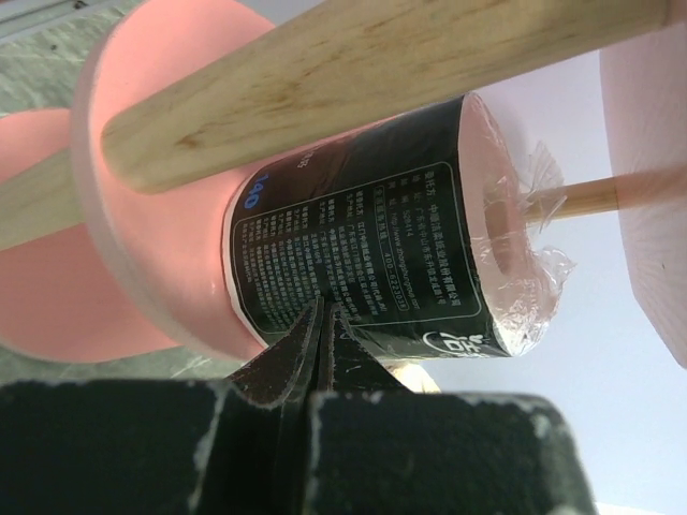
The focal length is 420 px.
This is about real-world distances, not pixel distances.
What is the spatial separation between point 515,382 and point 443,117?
740mm

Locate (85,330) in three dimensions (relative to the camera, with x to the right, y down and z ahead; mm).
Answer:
(-175, 48, 284)

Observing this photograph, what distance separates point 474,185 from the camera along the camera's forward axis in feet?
0.41

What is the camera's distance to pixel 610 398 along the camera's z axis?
2.308 feet

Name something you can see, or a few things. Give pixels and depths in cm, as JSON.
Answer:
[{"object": "wrapped roll", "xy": [365, 247], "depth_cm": 13.4}]

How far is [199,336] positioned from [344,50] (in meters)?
0.12

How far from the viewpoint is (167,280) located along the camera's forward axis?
0.15 m

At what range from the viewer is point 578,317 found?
61.1cm

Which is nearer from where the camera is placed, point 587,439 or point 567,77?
point 567,77

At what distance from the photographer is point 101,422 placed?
0.105ft

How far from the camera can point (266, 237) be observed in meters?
0.16

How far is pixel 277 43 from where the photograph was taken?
0.321ft

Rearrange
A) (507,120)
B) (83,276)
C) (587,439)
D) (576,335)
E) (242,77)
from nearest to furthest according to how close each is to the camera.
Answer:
(242,77) → (83,276) → (507,120) → (576,335) → (587,439)

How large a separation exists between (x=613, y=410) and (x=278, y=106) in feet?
2.76

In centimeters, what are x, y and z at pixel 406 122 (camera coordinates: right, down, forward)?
(2.2, -4.6, 14.1)

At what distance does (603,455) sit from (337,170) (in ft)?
3.10

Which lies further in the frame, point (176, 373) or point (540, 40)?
point (176, 373)

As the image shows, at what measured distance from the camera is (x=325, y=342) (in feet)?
0.34
